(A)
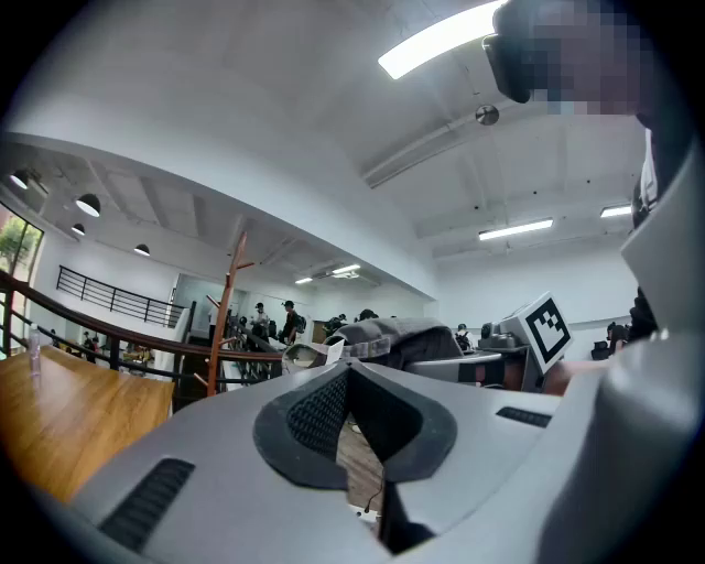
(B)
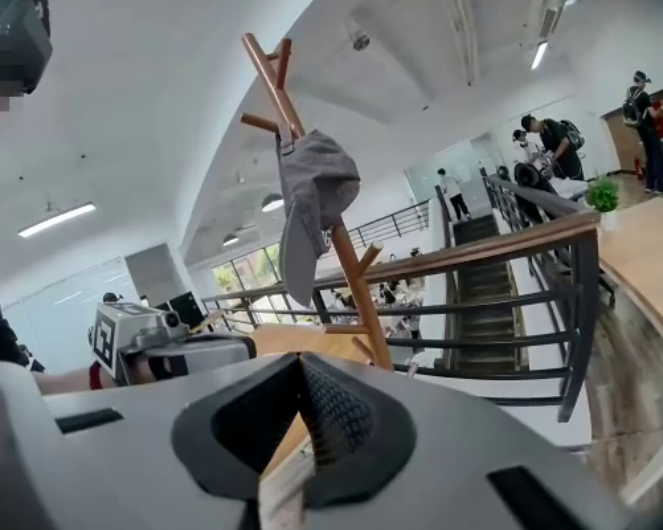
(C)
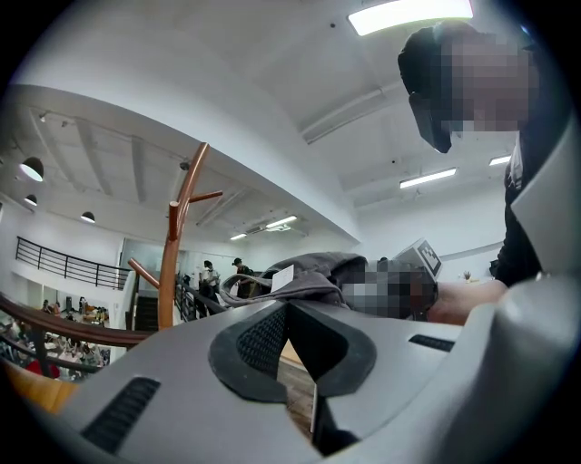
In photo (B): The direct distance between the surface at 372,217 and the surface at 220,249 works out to 457 centimeters.
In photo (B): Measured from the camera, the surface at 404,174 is 509 centimeters away.
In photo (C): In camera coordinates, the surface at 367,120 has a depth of 139 centimeters.
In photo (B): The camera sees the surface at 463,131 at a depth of 382 centimeters.
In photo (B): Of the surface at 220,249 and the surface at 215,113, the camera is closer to the surface at 215,113.
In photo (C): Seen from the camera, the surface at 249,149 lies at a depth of 89 centimeters.
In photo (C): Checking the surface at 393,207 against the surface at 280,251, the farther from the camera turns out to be the surface at 280,251.
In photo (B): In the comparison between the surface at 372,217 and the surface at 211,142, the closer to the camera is the surface at 211,142.
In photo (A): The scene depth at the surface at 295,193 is 126 centimeters.
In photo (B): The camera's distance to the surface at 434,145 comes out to 434 centimeters.
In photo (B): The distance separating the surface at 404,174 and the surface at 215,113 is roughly 518 centimeters.
